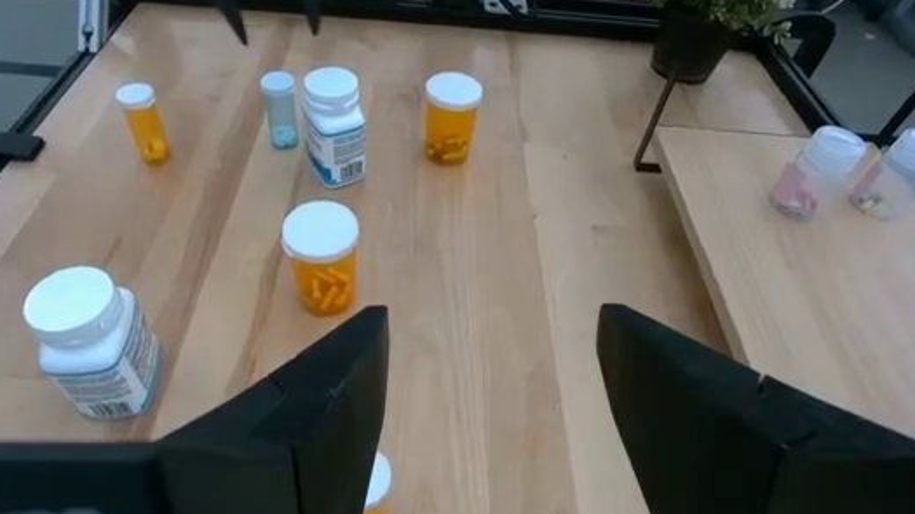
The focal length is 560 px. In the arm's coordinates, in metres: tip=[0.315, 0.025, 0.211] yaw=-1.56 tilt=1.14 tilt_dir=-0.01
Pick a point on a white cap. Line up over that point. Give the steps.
White cap: at (321, 223)
Spot straight below the gripper: below the image
Gap right in the image ≈ -0.073 m
Gap up in the image ≈ 0.175 m
Image right, in the arm's axes = (cos(yaw), sin(yaw)) = (cos(-1.56), sin(-1.56)) = (0.011, -1.000)
Image up, in the arm's axes = (-sin(yaw), cos(yaw)) = (1.000, 0.011)
Move = gap right × image right + gap up × image up = -0.073 × (0.011, -1.000) + 0.175 × (1.000, 0.011) = (0.174, 0.075) m
Target = tip + move = (0.315, 0.025) + (0.174, 0.075) = (0.489, 0.100) m
Distance to move = √(0.174² + 0.075²) = 0.189 m
Lined up before the move (within 0.02 m)? 0.189 ≥ 0.02, so no
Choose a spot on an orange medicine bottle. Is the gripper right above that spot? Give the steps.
Orange medicine bottle: at (135, 96)
Spot straight below the gripper: below the image
Gap right in the image ≈ -0.230 m
Gap up in the image ≈ 0.296 m
Image right, in the arm's axes = (cos(yaw), sin(yaw)) = (cos(-1.56), sin(-1.56)) = (0.011, -1.000)
Image up, in the arm's axes = (-sin(yaw), cos(yaw)) = (1.000, 0.011)
Move = gap right × image right + gap up × image up = -0.230 × (0.011, -1.000) + 0.296 × (1.000, 0.011) = (0.293, 0.233) m
Target = tip + move = (0.315, 0.025) + (0.293, 0.233) = (0.608, 0.258) m
Distance to move = √(0.293² + 0.233²) = 0.374 m
Lined up (within 0.02 m)? 0.374 ≥ 0.02, so no
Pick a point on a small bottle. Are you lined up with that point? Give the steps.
Small bottle: at (894, 182)
Spot straight below the gripper: below the image
Gap right in the image ≈ 0.322 m
Gap up in the image ≈ 0.241 m
Image right, in the arm's axes = (cos(yaw), sin(yaw)) = (cos(-1.56), sin(-1.56)) = (0.011, -1.000)
Image up, in the arm's axes = (-sin(yaw), cos(yaw)) = (1.000, 0.011)
Move = gap right × image right + gap up × image up = 0.322 × (0.011, -1.000) + 0.241 × (1.000, 0.011) = (0.245, -0.319) m
Target = tip + move = (0.315, 0.025) + (0.245, -0.319) = (0.560, -0.294) m
Distance to move = √(0.245² + (-0.319)²) = 0.402 m
Lined up (within 0.02 m)? 0.402 ≥ 0.02, so no
